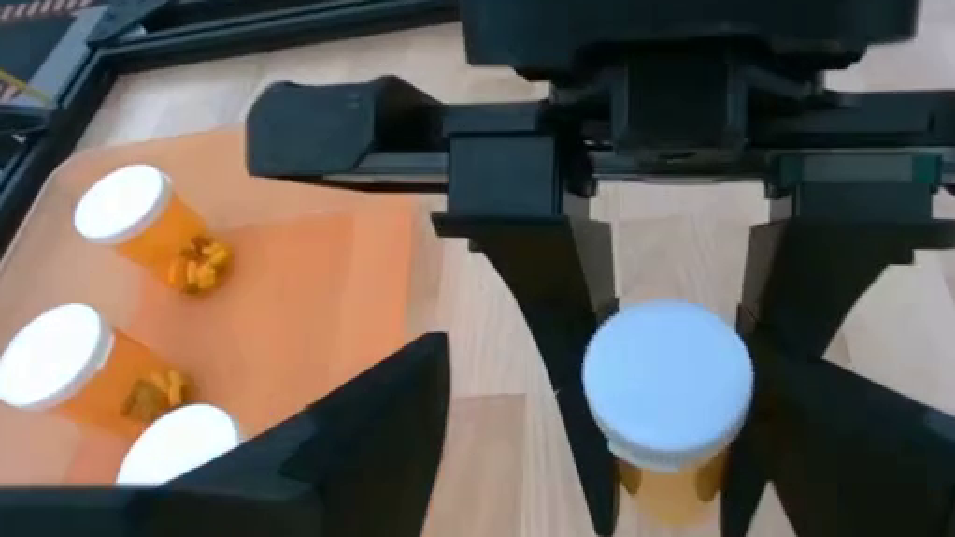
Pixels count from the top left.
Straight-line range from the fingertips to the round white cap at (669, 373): 1.9 centimeters.
